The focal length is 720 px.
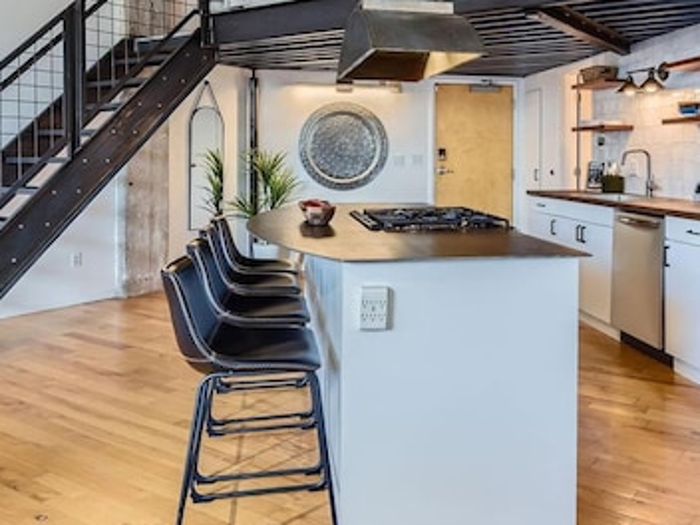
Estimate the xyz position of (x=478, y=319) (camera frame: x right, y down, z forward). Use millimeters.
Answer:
(390, 168, 2160)

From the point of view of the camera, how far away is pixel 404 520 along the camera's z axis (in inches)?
86.2

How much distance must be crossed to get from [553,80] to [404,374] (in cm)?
549

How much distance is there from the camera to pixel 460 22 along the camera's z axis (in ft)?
9.57

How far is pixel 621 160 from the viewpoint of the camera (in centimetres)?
544

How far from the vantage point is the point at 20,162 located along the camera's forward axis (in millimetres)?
5074

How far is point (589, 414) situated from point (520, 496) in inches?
50.1

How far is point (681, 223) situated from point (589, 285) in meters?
1.23

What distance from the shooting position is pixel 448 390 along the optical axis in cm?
217

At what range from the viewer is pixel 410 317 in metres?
2.13

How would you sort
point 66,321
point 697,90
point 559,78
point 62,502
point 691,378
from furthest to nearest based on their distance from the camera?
point 559,78, point 66,321, point 697,90, point 691,378, point 62,502

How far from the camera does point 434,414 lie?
7.13ft

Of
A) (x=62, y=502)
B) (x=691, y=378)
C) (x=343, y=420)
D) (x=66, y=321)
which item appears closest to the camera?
(x=343, y=420)

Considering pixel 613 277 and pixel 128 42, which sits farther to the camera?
pixel 128 42

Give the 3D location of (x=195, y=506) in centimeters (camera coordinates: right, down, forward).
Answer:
(-52, 83, 264)

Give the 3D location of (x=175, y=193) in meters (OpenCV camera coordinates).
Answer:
(-1.56, -0.64, 6.72)

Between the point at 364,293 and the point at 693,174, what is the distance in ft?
11.1

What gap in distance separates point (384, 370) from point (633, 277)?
258 centimetres

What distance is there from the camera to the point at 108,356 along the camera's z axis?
4.55m

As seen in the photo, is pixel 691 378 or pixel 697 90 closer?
pixel 691 378

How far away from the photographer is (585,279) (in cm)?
486

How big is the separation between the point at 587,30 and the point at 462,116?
361 cm

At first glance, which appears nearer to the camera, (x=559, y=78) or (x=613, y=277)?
(x=613, y=277)
